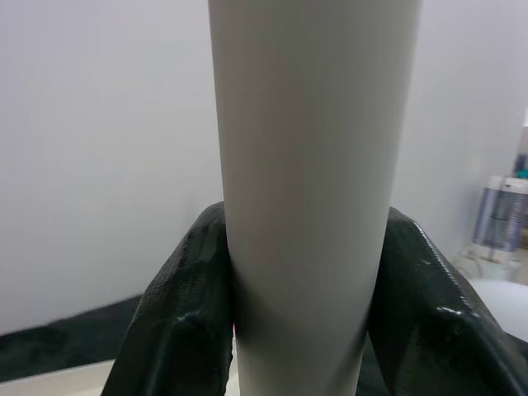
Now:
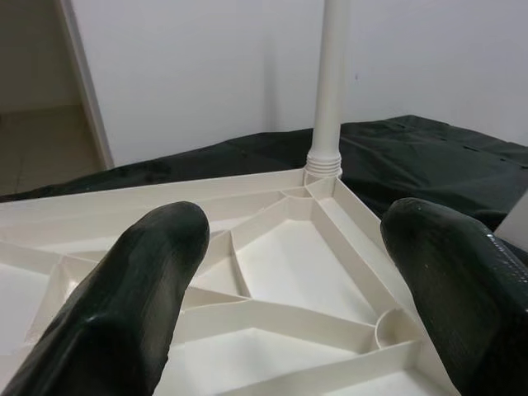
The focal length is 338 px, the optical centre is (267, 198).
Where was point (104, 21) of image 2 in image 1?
[11, 211]
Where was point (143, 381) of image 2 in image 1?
on the gripper
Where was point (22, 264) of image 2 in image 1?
out of view
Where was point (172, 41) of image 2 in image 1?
[88, 226]
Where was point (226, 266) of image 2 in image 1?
out of view
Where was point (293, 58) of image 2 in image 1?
hidden
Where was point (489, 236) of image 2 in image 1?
on the gripper
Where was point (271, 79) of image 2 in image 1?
hidden
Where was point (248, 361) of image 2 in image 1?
out of view
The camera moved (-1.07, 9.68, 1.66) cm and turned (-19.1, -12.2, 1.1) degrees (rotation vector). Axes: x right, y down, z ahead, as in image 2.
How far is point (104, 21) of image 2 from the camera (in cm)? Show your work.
Same point in image 1: (11, 211)
Lens distortion: small
With the camera's turn undone = (11, 211) rotated by (19.1, 12.2, -1.1) degrees = (102, 105)
Disparity in y = 105 - 21 = 84 px
Pixels from centre = 105 - 198 = -93 px
Depth = (focal length * move down - pixels from centre * move ahead) / disparity = (338 * 9.68 - (-93) * 1.66) / 84 = (3271.84 - (-154.38)) / 84 = 3426.22 / 84 = 40.8 cm
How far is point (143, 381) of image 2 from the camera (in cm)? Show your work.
Same point in image 1: it moves with the camera, so can't triangulate
Depth by eye ≈ 6.5 cm
